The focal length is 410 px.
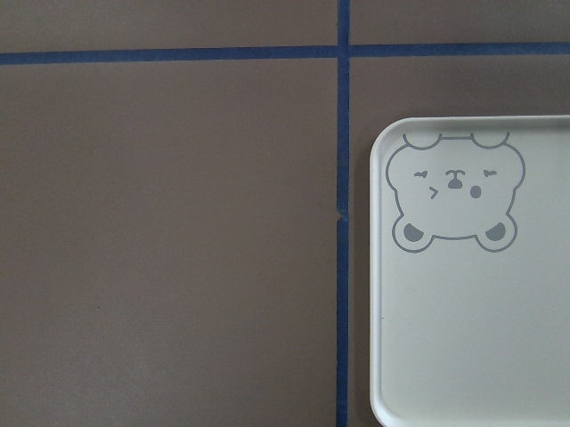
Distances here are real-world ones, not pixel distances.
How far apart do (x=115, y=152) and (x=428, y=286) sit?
0.293 meters

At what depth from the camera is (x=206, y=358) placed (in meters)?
0.367

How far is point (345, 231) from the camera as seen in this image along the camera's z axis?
1.159ft

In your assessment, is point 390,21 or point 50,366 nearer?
point 390,21

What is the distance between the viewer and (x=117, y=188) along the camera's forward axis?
1.185 ft

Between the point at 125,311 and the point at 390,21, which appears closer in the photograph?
the point at 390,21

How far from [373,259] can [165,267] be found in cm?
18.1

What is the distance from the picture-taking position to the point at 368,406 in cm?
36.1

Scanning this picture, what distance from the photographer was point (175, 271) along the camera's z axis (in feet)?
1.193

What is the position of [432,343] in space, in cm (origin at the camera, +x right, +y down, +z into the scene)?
(12.5, 10.9, 35.4)

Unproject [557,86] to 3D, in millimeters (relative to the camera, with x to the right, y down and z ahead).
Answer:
(222, -106, 336)

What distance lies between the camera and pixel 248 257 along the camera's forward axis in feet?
1.179

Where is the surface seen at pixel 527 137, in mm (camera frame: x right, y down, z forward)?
(199, -64, 339)

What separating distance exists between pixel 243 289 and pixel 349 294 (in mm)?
92

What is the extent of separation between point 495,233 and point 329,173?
0.148m

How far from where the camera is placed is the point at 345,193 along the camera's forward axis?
1.152 feet

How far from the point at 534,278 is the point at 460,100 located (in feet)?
0.532

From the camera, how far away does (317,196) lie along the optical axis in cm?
35.3

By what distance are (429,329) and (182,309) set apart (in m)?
0.215

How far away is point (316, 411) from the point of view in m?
0.364
